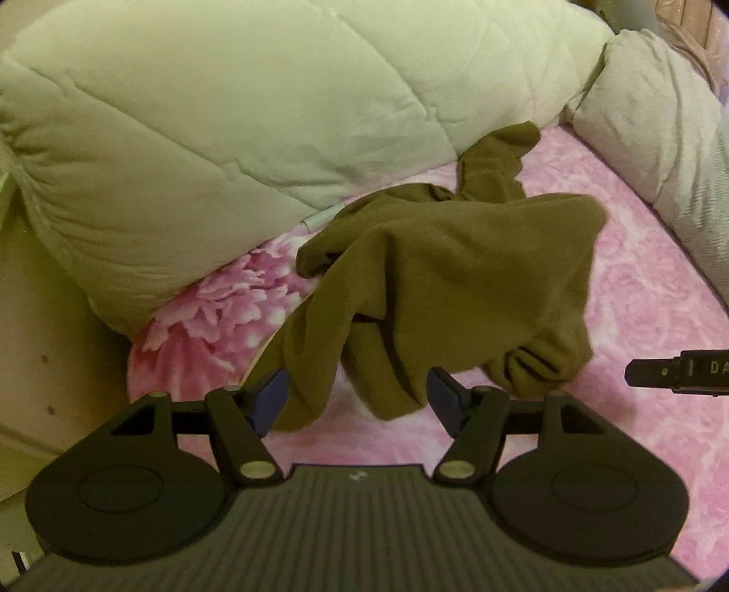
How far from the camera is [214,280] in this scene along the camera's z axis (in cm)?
32.5

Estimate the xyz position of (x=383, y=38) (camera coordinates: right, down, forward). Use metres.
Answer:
(0.026, -0.237, 0.258)

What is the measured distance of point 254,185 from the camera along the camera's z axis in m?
0.286

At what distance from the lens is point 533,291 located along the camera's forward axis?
0.218m

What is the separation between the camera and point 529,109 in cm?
42.8

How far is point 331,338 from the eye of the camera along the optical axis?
0.728 ft

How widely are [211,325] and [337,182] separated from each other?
18.9cm

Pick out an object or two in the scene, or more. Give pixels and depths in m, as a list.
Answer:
- pale quilted duvet (219, 114): 0.230 m
- olive-brown garment (447, 273): 0.220 m

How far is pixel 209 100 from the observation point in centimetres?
21.9

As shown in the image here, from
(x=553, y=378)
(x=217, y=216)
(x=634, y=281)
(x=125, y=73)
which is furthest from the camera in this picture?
(x=634, y=281)

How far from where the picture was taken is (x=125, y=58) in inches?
6.58

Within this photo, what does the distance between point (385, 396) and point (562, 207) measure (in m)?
0.194

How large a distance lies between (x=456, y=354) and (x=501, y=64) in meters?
0.372

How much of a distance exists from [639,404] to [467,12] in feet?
1.548

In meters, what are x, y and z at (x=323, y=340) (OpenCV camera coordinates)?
(-0.021, 0.033, 0.223)

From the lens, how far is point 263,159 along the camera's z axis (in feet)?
0.899

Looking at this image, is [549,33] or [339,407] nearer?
[339,407]

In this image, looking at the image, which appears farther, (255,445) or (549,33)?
(549,33)
